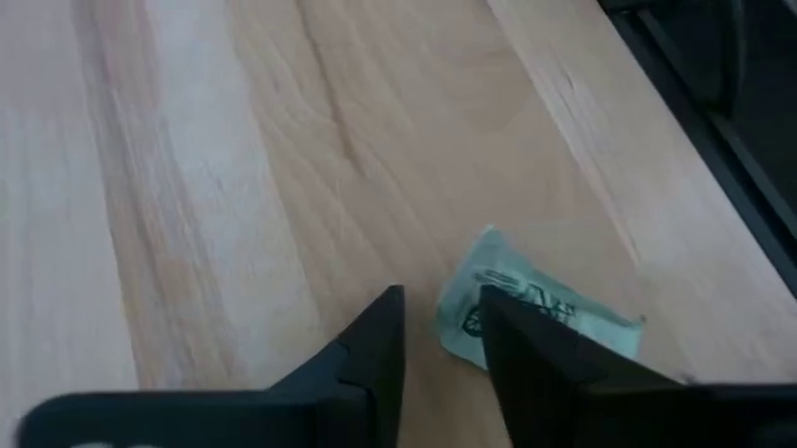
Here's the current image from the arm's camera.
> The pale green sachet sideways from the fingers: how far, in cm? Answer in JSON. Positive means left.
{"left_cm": -1.6}
